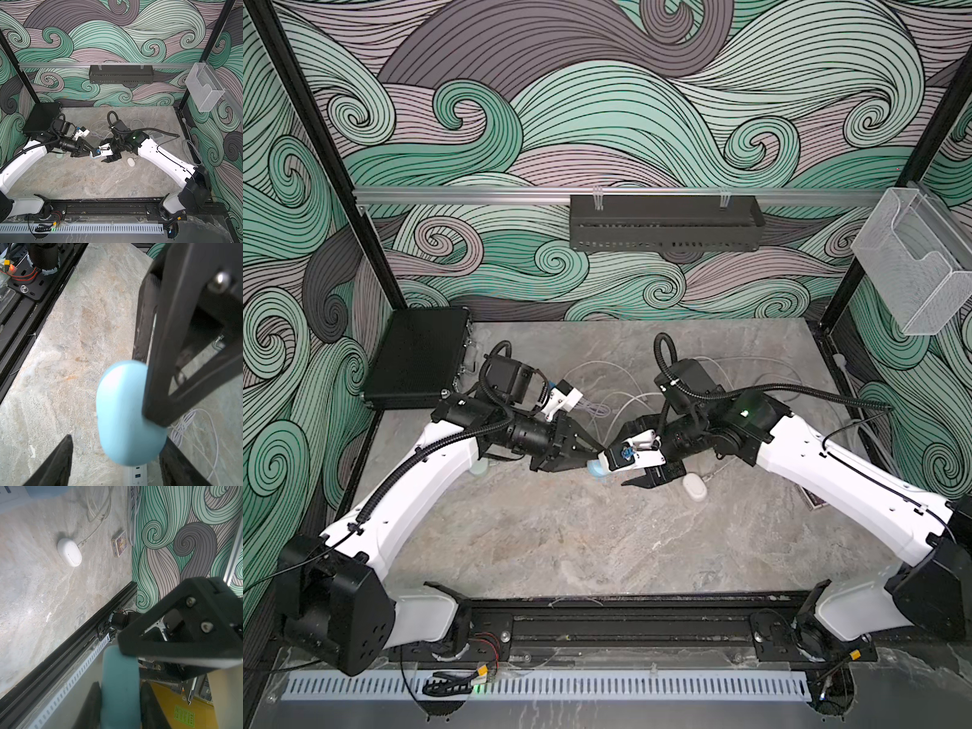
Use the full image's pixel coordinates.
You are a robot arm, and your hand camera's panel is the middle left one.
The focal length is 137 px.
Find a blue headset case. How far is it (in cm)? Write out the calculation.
Pixel: (124, 411)
Edge pixels: (111, 365), (142, 464)
Size in the image = √((142 - 111)² + (464 - 365)²) = 104 px
Physical size ≈ 5.5 cm
Distance from the camera = focal length · physical size / size in the image = 137 · 5.5 / 104 = 7.2 cm
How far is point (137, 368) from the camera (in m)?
0.07
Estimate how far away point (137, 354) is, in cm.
9.6
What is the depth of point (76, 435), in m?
0.28
